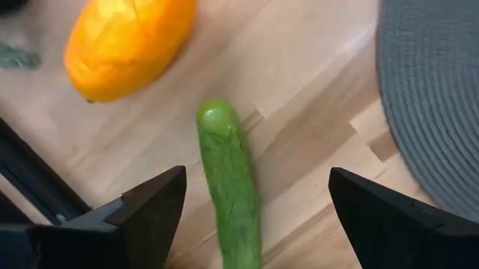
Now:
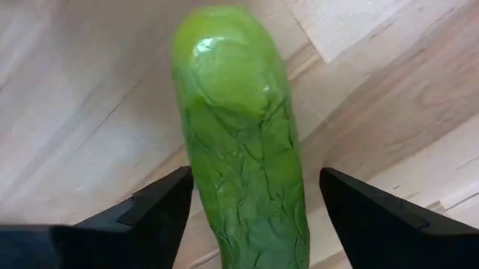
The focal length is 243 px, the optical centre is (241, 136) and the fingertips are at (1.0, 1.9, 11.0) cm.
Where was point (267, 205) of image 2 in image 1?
[233, 176]
